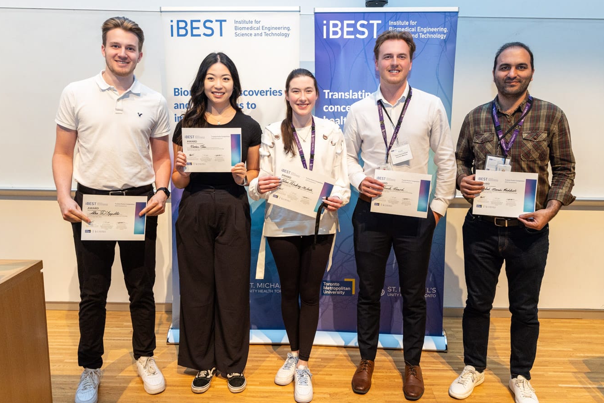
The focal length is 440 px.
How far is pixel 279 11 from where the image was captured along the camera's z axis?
294cm

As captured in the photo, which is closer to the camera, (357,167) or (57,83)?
(357,167)

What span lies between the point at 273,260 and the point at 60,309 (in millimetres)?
2034

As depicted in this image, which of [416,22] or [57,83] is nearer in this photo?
[416,22]

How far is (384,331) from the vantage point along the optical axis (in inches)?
132

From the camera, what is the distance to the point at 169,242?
375cm

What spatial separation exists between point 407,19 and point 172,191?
2.01 meters

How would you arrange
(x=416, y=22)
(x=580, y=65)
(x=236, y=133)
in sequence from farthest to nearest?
(x=580, y=65)
(x=416, y=22)
(x=236, y=133)

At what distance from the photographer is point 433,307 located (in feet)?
10.8

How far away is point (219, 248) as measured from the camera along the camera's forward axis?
98.8 inches

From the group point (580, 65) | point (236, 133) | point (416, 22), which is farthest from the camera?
point (580, 65)

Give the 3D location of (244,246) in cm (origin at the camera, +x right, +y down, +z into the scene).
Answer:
(-33, 26, 254)

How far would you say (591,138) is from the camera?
11.7ft

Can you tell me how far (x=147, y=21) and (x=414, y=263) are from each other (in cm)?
272

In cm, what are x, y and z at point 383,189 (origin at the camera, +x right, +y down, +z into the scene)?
(44, -6, 240)

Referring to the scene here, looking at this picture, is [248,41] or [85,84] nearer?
[85,84]

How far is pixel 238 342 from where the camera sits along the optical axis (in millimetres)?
2625

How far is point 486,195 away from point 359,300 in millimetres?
953

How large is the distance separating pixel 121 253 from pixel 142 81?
162 centimetres

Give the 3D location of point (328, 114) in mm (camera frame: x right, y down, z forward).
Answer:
(189, -616, 3110)

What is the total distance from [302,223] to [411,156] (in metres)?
0.70

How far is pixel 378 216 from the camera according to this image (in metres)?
2.51

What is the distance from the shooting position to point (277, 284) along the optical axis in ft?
11.0
